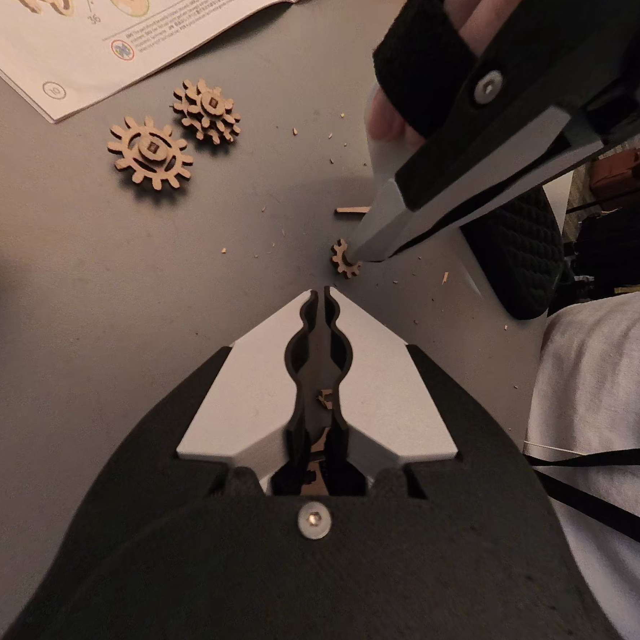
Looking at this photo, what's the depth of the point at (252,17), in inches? The depth is 6.1 in.
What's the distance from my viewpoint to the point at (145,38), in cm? Somewhere near 12.4 cm.
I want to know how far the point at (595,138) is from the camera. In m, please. I'd estimate 0.092 m.
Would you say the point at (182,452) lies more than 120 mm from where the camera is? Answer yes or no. no
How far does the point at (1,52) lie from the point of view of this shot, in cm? About 10.2 cm.
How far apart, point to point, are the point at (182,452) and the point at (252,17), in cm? They're about 21.1 cm apart.
